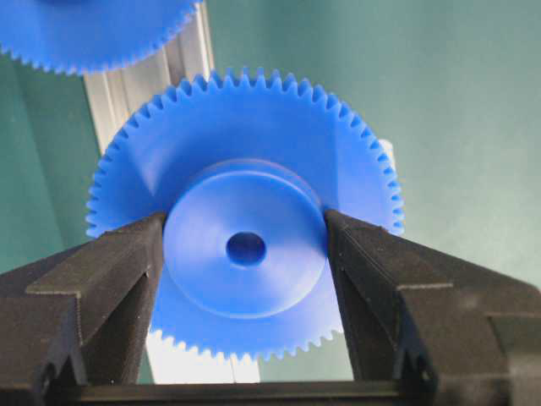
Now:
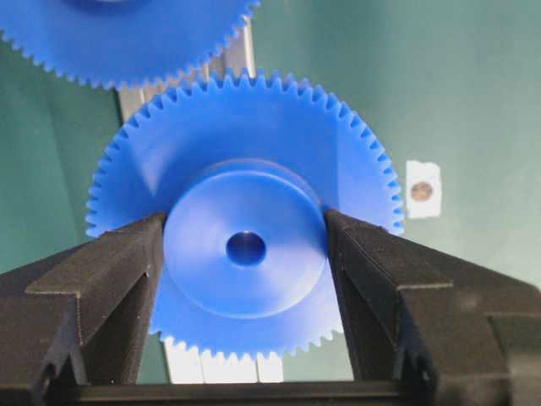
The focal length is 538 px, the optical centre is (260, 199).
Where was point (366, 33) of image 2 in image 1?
[315, 17]
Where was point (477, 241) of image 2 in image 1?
[433, 211]
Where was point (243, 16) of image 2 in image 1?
[190, 3]
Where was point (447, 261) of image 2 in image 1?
on the gripper
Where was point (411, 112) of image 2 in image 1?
[362, 90]
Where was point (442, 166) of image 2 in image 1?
[395, 140]
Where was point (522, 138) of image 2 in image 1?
[469, 111]
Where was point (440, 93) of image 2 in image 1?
[389, 71]
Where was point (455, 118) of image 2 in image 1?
[404, 95]
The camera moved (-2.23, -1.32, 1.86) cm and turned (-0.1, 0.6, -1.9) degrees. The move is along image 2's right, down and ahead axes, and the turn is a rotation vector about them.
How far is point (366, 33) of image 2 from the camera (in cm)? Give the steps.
Match in image 1: (315, 17)
Lens distortion: small
With the camera's turn undone = (315, 17) rotated by (0.1, -0.6, 1.9) degrees = (315, 18)
Disparity in x = 315 - 366 = -51 px
Pixels from centre = 315 - 260 = 55 px
Depth = (focal length * move right - pixels from centre * move ahead) / disparity = (538 * (-2.23) - 55 * 1.86) / (-51) = (-1199.74 - 102.3) / (-51) = -1302.04 / (-51) = 25.5 cm
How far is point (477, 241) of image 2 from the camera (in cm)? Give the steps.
Match in image 1: (433, 211)
Lens distortion: small
With the camera's turn undone = (433, 211) rotated by (0.1, -0.6, 1.9) degrees = (426, 216)
Disparity in x = 426 - 477 = -51 px
Pixels from centre = 426 - 260 = 166 px
Depth = (focal length * move right - pixels from centre * move ahead) / disparity = (538 * (-2.23) - 166 * 1.86) / (-51) = (-1199.74 - 308.76) / (-51) = -1508.5 / (-51) = 29.6 cm
